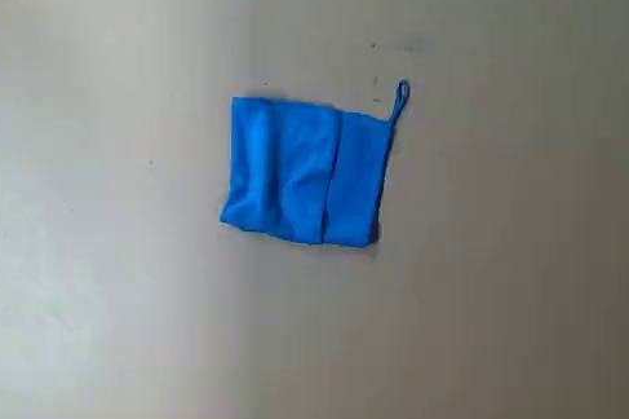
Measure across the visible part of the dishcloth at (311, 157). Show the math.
Real size ≈ 17.4 cm
Endpoints: (230, 150), (387, 165)
Apparent size = √((387 - 230)² + (165 - 150)²) = 158 px
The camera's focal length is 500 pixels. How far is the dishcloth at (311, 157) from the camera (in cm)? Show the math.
Distance from the camera = focal length · real size / apparent size = 500 · 17.4 / 158 = 55.1 cm
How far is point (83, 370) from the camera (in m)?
0.61
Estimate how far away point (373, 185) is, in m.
0.56
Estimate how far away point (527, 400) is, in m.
0.60
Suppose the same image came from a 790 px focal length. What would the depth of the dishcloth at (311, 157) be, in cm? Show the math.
Distance from the camera = focal length · real size / apparent size = 790 · 17.4 / 158 = 87.0 cm
